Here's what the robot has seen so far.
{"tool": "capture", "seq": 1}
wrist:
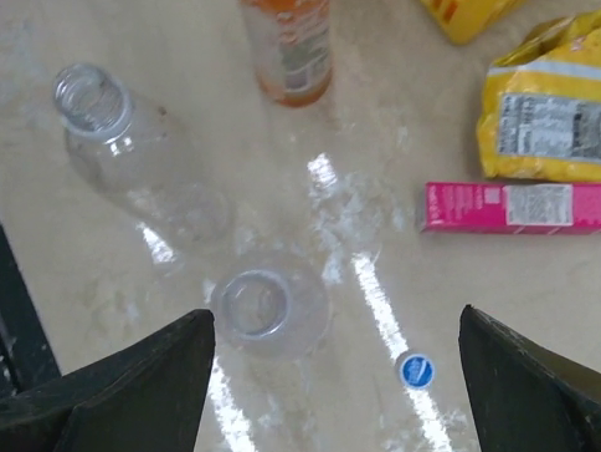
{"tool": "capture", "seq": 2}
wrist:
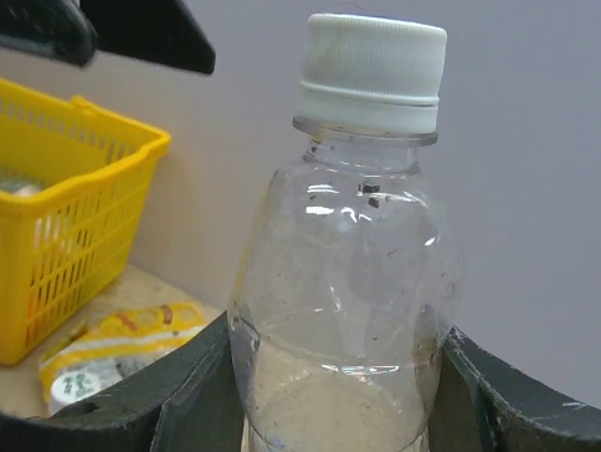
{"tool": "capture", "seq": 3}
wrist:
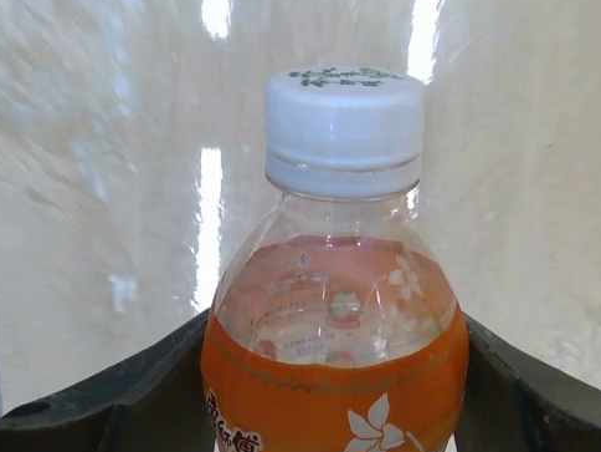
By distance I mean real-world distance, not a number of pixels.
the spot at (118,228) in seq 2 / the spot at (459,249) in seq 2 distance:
469 millimeters.
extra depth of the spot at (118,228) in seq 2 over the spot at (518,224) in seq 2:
126 millimeters.
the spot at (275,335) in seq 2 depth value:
106 millimeters.
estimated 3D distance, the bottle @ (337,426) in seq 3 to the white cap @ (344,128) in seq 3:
57 millimeters.
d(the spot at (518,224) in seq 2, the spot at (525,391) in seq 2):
554 millimeters.
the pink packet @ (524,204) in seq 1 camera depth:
383 millimeters.
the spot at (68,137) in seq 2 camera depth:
755 millimeters.
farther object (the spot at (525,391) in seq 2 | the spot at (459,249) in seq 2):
The spot at (459,249) in seq 2.
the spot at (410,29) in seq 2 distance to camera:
96 millimeters.
